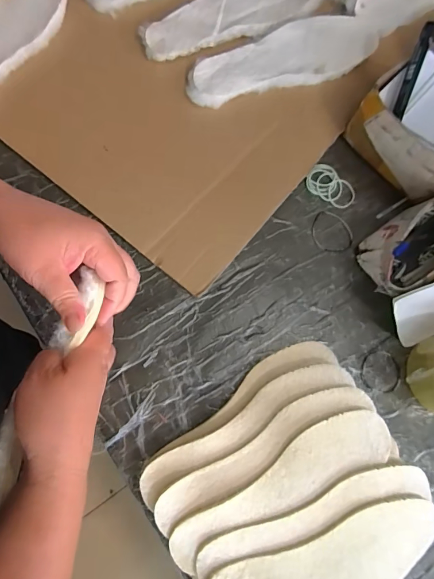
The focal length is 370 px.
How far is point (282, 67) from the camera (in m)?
0.544
